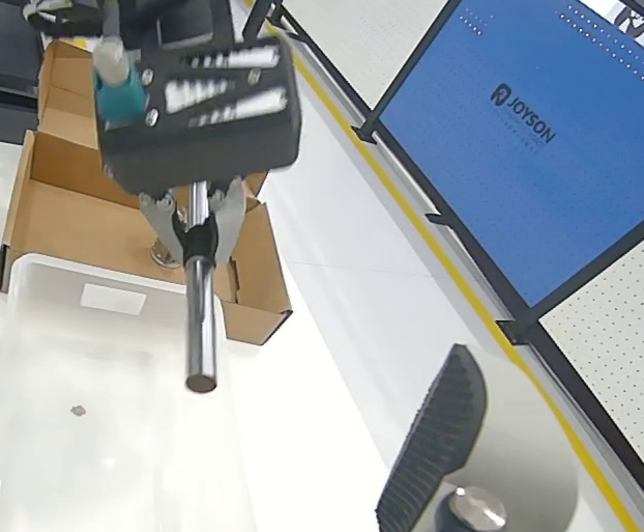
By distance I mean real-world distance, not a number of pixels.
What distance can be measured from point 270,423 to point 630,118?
1.893m

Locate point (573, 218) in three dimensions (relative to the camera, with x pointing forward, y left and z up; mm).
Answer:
(2035, -892, 156)

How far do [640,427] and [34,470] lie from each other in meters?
2.016

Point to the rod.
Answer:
[203, 323]

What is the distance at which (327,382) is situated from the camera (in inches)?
23.76

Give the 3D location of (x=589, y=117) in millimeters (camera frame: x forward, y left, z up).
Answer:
(2020, -931, 511)

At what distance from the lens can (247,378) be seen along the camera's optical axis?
54.1 centimetres

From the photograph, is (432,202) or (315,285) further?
(432,202)

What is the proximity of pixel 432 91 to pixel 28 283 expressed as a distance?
7.615ft

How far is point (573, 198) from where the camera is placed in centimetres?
204.1

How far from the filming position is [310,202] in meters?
2.109

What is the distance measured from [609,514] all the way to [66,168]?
1.872 meters

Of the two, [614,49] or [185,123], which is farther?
[614,49]

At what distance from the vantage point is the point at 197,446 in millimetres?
432

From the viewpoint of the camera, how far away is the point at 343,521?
0.485 metres

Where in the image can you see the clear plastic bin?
[121, 470]

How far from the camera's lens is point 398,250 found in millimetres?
2218

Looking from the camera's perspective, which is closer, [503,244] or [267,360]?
[267,360]

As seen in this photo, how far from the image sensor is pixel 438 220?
239.9cm
